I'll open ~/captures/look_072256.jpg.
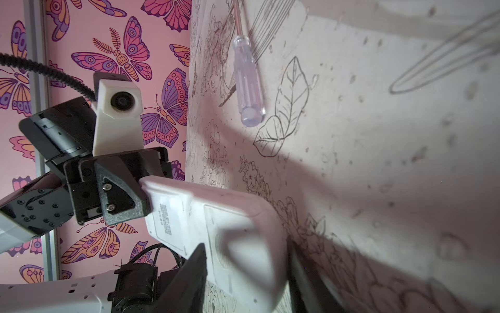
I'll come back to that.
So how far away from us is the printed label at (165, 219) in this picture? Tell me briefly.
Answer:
The printed label at (165, 219) sits about 5.5 inches away.
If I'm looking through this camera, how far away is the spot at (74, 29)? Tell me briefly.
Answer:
It's roughly 19.8 inches from the lens.
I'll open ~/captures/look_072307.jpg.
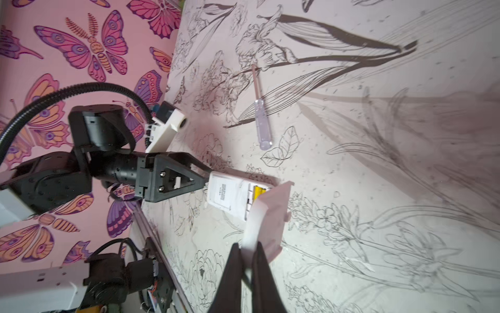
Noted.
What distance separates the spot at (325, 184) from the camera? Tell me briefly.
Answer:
Looks like 7.6 inches.
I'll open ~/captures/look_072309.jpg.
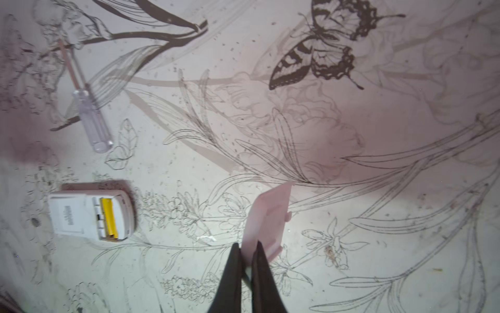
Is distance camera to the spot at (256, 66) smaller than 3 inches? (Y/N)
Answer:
N.
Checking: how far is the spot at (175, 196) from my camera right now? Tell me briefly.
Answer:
Its depth is about 7.4 inches.
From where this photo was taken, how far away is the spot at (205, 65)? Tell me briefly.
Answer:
I'd estimate 6.4 inches.
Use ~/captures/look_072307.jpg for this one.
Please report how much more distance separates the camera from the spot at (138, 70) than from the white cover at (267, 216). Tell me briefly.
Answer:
That's about 20.9 inches.
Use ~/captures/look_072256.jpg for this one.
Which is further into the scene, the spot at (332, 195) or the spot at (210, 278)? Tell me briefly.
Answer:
It's the spot at (210, 278).
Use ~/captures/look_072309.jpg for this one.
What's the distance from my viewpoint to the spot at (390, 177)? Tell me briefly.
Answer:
About 4.8 inches.
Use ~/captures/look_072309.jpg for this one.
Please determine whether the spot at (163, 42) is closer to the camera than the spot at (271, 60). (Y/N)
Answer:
N.
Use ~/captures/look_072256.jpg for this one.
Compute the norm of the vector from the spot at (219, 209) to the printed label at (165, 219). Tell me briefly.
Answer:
They're about 2.9 inches apart.
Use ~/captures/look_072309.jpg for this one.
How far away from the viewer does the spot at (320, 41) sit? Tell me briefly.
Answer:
It's roughly 5.1 inches from the lens.
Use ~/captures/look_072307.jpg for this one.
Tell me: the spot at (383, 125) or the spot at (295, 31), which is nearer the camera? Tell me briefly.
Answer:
It looks like the spot at (383, 125) is nearer.
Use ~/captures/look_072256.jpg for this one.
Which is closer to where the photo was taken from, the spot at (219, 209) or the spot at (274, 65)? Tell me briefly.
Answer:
The spot at (219, 209).
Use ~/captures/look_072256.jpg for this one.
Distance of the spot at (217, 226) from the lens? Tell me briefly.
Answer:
Somewhere near 3.8 inches.
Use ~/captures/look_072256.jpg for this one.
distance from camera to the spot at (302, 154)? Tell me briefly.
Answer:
I'd say 3.6 inches.
